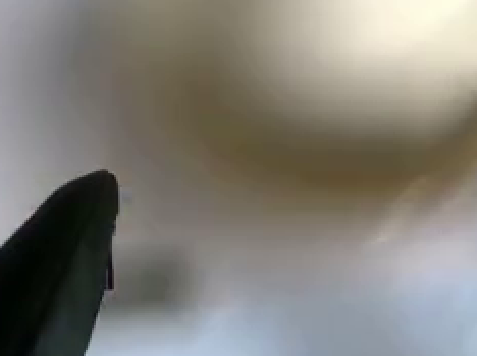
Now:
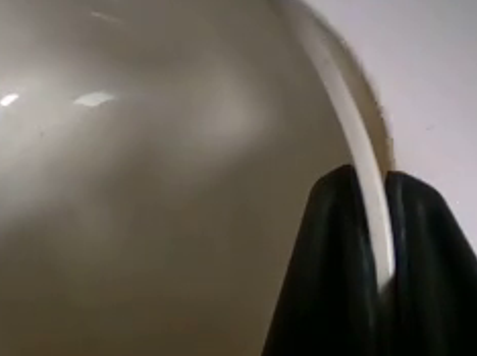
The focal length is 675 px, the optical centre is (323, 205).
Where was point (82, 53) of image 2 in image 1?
out of view
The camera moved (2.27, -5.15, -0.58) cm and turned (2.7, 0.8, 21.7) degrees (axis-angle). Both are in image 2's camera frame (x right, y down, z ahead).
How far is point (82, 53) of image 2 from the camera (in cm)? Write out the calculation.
In image 1: out of view, so can't triangulate
Estimated depth ≈ 16.3 cm
